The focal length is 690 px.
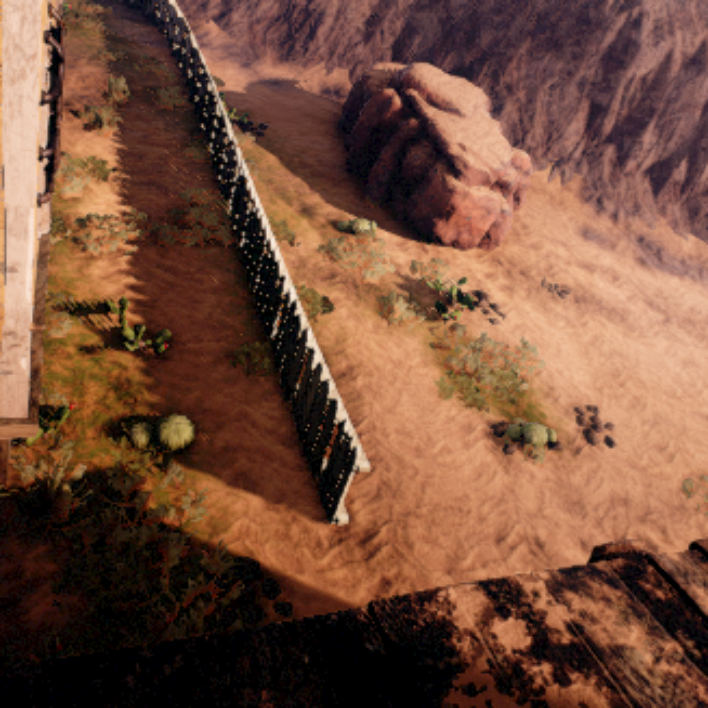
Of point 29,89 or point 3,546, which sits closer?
point 29,89

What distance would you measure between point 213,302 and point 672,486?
6.10m

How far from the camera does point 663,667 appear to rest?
1.95 m

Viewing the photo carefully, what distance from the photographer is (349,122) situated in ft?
46.8

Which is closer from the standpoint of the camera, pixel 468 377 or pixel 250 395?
pixel 250 395

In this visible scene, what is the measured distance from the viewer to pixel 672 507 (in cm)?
812

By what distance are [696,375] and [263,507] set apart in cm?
734

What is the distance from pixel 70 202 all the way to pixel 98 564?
18.7ft

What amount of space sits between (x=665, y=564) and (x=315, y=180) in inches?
426

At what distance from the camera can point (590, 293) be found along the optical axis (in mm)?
11776

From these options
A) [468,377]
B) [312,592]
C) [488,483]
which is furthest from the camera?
[468,377]

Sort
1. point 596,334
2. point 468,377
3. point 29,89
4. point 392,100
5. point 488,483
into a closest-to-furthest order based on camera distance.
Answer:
point 29,89
point 488,483
point 468,377
point 596,334
point 392,100

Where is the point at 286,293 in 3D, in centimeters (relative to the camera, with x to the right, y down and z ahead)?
(-73, -71, 786)

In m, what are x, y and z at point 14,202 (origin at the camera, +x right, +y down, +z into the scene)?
(-2.08, -0.96, 4.40)

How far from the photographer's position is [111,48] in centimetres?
1452

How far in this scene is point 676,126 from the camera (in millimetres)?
14760

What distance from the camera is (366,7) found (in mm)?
16827

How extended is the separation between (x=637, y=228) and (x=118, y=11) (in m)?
13.3

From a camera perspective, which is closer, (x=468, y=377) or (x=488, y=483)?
(x=488, y=483)

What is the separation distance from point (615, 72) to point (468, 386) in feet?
33.8

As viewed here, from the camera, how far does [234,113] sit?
13592 millimetres

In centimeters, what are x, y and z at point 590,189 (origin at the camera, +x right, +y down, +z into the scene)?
(533, -371, 1485)

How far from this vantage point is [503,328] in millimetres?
10143
